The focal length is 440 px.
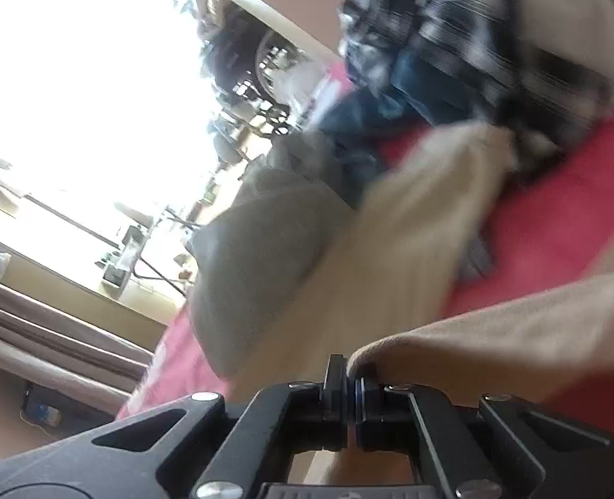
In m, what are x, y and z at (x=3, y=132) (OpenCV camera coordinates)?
(-2.044, -0.768, 2.375)

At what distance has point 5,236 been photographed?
1.83m

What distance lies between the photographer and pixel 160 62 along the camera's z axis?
2.46 metres

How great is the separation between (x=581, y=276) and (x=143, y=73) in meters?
2.77

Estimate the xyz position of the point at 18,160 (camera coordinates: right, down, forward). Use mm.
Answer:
(-1852, -559, 2350)

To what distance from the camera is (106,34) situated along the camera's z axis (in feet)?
7.60

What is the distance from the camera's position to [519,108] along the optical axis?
307 millimetres

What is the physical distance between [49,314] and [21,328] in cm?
14.0

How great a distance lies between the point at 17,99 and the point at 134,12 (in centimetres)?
95.4

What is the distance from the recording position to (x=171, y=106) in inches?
101.66

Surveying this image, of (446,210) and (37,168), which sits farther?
(37,168)

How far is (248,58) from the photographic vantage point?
6.519 feet

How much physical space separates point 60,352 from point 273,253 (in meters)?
1.54

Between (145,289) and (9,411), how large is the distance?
1.06 meters

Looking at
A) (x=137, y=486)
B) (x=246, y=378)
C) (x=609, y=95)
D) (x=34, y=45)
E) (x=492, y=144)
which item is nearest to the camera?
(x=137, y=486)

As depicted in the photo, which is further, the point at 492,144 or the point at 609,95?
the point at 492,144

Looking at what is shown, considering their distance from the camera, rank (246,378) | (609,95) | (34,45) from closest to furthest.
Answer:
(609,95), (246,378), (34,45)

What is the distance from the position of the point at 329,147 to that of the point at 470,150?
0.21m

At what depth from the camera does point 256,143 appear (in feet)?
8.00

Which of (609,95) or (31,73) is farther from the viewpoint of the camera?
(31,73)

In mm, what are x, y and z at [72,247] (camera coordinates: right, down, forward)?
(-1325, -17, 2246)

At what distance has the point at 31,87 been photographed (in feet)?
7.64

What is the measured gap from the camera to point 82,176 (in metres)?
2.62
